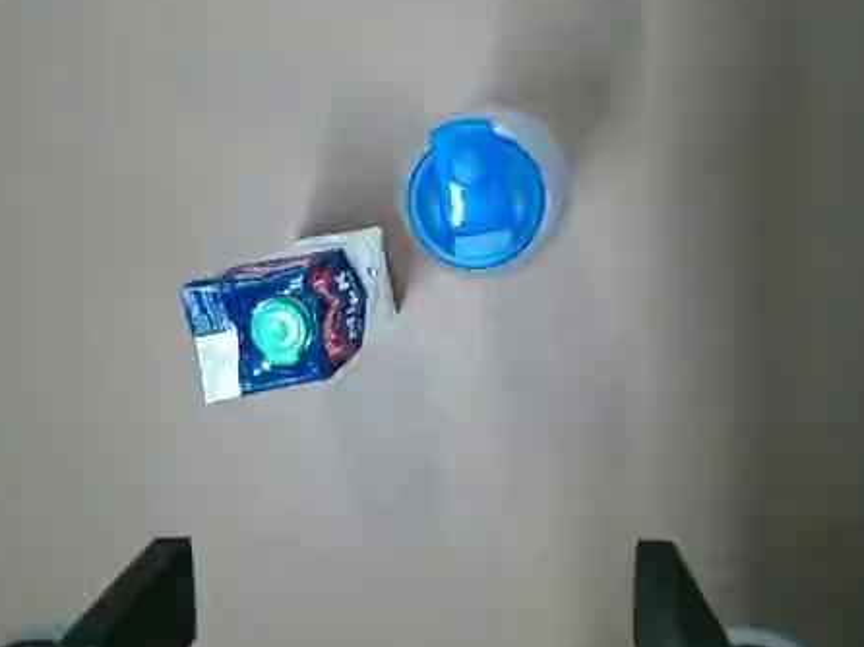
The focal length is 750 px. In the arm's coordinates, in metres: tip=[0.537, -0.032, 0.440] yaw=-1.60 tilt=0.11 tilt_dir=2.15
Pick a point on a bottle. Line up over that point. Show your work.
Bottle: pixel (487, 183)
Where the gripper would land: (509, 267)
Error right in the image ≈ 0.000 m
Error up in the image ≈ 0.072 m
Image right, in the arm's axes = (cos(yaw), sin(yaw)) = (cos(-1.60), sin(-1.60)) = (-0.029, -1.000)
Image up, in the arm's axes = (-sin(yaw), cos(yaw)) = (1.000, -0.029)
Move = error right × image right + error up × image up = 0.000 × (-0.029, -1.000) + 0.072 × (1.000, -0.029) = (0.072, -0.002) m
New position = tip + move = (0.537, -0.032) + (0.072, -0.002) = (0.609, -0.034) m
Length of the move = √(0.072² + (-0.002)²) = 0.072 m
Already lined up (within 0.02 m)? 0.072 ≥ 0.02, so no
